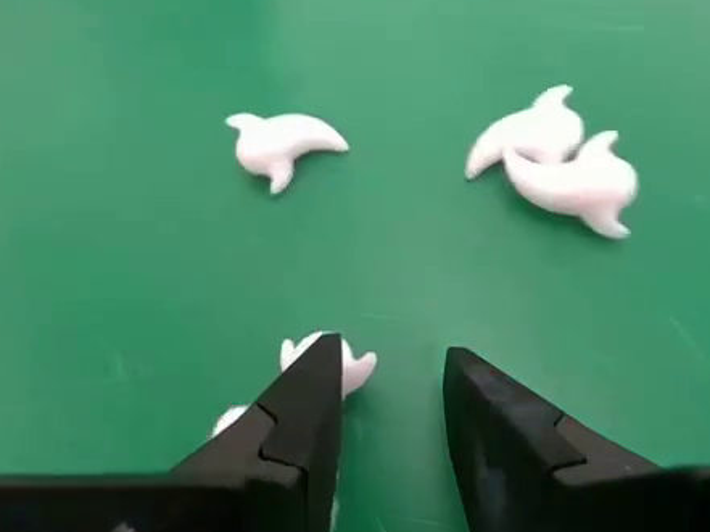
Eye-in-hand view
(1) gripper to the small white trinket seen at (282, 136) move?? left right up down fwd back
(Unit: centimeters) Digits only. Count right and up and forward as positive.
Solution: (-2.8, 4.2, 5.9)
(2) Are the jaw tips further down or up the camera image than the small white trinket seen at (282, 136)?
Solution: down
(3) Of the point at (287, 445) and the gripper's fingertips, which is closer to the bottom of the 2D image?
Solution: the point at (287, 445)
